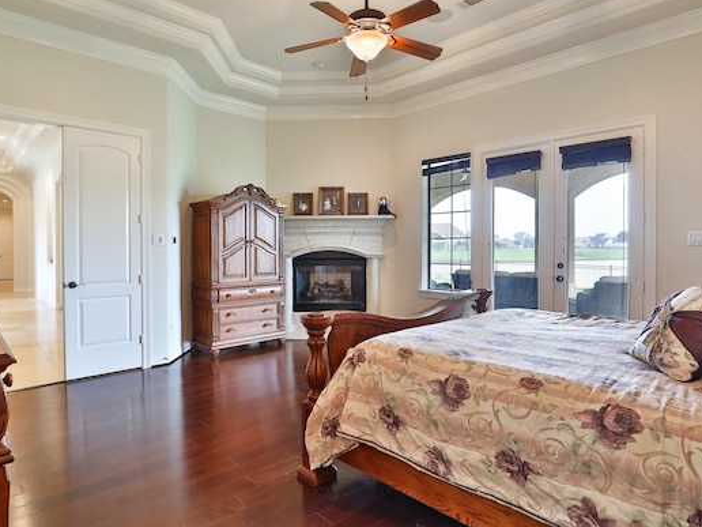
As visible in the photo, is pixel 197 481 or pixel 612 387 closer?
pixel 612 387

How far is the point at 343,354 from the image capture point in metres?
2.35

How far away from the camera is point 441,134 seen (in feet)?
17.6

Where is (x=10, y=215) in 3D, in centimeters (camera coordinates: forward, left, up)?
(1370, 1132, 158)

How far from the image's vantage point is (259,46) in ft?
14.8

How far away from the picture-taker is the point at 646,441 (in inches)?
52.7

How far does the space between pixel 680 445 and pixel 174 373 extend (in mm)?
3884

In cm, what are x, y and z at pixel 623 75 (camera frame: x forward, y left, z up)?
(408, -243, 169)

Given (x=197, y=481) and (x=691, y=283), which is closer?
(x=197, y=481)

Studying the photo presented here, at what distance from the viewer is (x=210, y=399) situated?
344 cm

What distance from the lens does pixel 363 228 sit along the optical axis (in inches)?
229

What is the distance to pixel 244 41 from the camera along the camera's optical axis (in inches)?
172

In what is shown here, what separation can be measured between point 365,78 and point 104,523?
4957 mm

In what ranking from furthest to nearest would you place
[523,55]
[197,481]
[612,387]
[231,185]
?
[231,185] > [523,55] > [197,481] > [612,387]

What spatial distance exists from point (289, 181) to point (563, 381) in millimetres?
4803

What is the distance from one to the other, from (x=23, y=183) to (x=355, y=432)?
477 inches

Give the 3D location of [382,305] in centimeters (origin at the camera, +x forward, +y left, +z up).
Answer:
(591, -41, -56)

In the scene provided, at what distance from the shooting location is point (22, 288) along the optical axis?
1087 cm

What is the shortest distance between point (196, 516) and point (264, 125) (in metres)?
4.91

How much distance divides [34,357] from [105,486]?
10.4 feet

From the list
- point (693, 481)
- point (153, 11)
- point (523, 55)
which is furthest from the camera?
point (523, 55)

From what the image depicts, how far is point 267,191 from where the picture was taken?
19.2 feet

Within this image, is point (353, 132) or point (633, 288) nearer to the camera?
point (633, 288)
